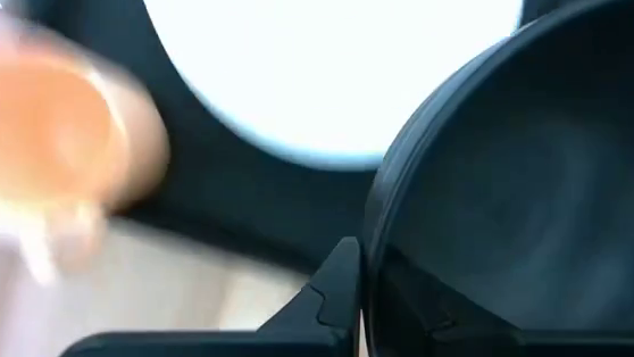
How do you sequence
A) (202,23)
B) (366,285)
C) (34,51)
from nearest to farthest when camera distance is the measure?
1. (366,285)
2. (34,51)
3. (202,23)

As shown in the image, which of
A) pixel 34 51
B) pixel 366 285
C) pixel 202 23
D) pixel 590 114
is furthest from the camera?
pixel 202 23

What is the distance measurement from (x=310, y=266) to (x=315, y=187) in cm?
6.2

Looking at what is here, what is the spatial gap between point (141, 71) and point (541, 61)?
251 millimetres

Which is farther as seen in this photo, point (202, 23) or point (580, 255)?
point (202, 23)

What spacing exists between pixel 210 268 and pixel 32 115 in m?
0.154

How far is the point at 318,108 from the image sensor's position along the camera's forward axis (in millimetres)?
279

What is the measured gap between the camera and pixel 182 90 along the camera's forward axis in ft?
0.885

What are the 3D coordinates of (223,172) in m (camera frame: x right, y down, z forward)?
(-0.070, -0.004, 0.280)

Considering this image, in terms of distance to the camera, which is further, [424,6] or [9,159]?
[424,6]

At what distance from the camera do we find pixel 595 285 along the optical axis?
0.135 metres

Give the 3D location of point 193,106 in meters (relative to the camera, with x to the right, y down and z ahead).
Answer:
(-0.089, -0.052, 0.272)

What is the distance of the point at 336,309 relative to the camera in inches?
2.50

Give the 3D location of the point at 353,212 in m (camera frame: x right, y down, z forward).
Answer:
(0.030, 0.027, 0.295)

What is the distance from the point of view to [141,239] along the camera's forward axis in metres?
0.281

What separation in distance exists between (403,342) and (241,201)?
22.9 cm

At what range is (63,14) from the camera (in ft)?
0.828

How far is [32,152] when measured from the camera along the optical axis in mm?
201

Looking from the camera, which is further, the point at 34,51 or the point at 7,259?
the point at 7,259

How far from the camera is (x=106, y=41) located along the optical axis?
0.261 m

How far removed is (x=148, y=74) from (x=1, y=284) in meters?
0.189

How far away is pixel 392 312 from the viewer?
75 mm

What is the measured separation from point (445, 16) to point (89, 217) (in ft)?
0.888
